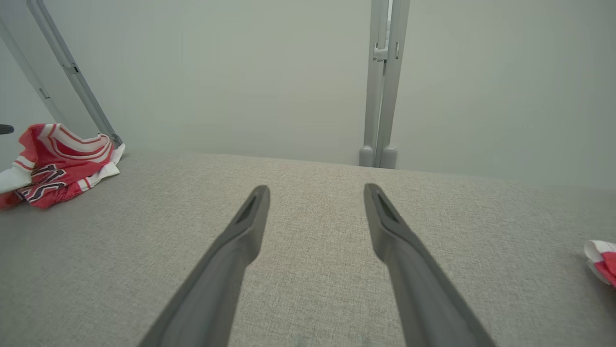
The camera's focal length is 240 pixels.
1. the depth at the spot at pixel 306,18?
Maybe 51.3cm.
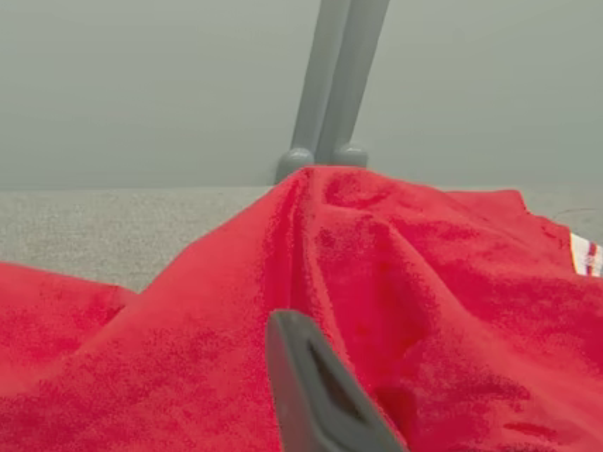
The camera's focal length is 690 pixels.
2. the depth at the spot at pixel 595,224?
Maybe 45.1cm.
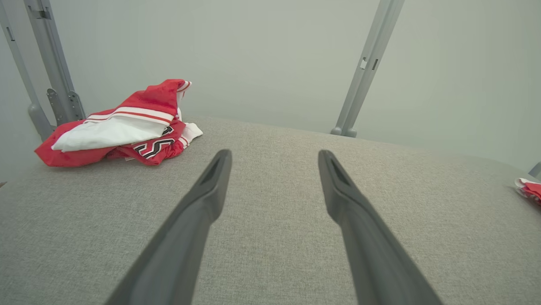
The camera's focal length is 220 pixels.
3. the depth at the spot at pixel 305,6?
Maybe 57.9cm.
